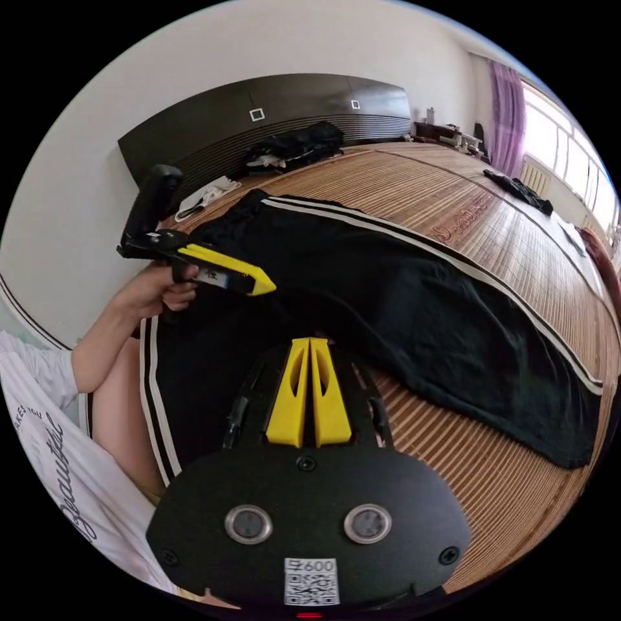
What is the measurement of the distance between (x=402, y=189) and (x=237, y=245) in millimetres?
465

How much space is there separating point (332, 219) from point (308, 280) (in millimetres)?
176

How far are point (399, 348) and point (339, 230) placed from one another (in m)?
0.247

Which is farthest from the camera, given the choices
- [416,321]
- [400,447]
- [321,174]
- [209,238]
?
[321,174]

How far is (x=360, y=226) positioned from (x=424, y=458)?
375 mm

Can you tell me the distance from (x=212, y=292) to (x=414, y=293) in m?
0.293

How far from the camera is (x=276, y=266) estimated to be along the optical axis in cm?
29.8

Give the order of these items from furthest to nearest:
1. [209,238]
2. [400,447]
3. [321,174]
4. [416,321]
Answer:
[321,174], [209,238], [416,321], [400,447]

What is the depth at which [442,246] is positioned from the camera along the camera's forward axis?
26.3cm

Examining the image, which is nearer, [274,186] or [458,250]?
[458,250]

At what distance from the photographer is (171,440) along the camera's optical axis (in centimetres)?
15.9

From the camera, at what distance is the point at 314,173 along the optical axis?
54.5cm

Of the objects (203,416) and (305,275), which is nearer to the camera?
(203,416)

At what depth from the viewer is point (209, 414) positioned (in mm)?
175

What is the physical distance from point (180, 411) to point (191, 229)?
1.794 feet

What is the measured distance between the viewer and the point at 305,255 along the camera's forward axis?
11.92 inches

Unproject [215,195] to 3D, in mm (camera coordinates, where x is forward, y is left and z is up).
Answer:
(591, 383, 498)

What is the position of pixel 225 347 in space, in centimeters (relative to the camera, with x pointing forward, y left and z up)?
(21.2, 10.4, -3.7)

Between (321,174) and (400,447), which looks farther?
(321,174)

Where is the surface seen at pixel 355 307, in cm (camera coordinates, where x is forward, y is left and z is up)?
(23.3, -6.1, 1.3)

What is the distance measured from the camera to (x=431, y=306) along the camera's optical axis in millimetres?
214

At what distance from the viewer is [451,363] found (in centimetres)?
17.2

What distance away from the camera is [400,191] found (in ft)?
1.279
